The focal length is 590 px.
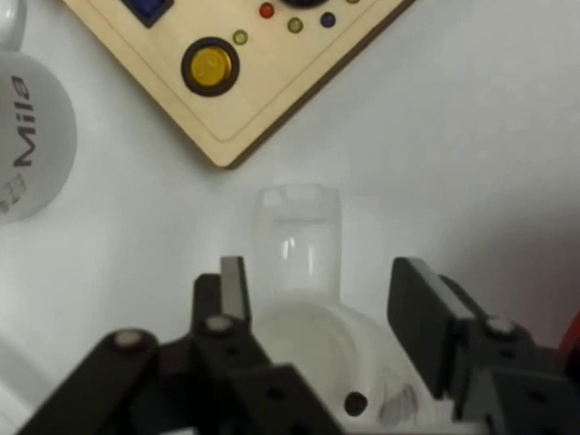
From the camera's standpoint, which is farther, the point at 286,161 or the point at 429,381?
the point at 286,161

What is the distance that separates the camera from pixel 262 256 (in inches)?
10.00

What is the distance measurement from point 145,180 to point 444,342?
0.17 meters

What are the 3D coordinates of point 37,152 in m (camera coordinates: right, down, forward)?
(-0.099, -0.026, 0.219)

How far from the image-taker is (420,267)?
0.16m

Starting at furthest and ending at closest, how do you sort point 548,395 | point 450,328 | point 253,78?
1. point 253,78
2. point 450,328
3. point 548,395

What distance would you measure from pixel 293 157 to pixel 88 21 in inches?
4.03

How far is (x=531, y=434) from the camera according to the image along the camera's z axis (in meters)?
0.09

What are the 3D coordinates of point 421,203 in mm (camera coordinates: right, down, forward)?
(55, -6, 259)

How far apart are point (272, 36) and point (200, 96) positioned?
0.04 meters

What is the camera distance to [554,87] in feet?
0.83

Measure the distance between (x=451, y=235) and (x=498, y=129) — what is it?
0.05 metres

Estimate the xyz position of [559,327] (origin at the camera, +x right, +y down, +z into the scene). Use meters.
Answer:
(0.111, 0.046, 0.261)

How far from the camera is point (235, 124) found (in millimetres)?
228

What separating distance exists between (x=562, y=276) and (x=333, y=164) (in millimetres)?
104

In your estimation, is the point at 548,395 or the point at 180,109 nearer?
the point at 548,395

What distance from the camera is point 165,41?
0.23 m

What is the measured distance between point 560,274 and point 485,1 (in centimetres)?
11.6

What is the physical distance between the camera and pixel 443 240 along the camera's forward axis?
0.26 meters

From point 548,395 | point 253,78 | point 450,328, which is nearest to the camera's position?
point 548,395

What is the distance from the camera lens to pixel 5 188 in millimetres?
206

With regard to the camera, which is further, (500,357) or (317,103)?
(317,103)

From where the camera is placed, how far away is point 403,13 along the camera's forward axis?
25.3 cm
